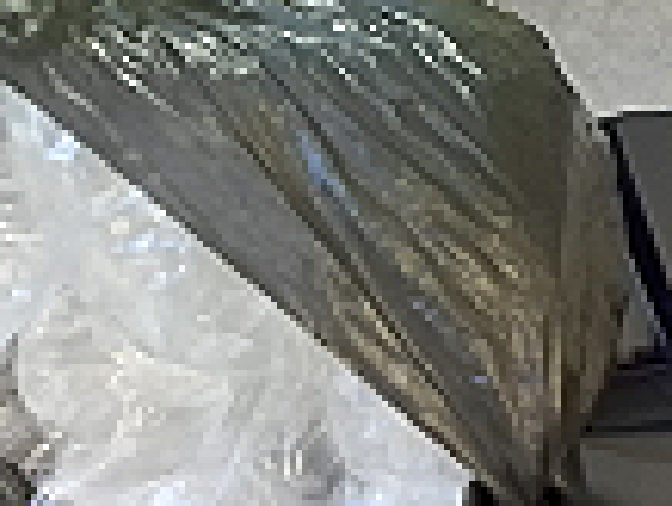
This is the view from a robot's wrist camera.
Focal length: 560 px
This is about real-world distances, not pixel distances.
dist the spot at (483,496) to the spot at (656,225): 18 inches.
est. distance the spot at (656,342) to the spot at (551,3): 26 inches.
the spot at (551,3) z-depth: 35 inches.
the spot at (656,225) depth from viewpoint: 19 inches.
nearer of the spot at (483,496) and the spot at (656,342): The spot at (483,496).
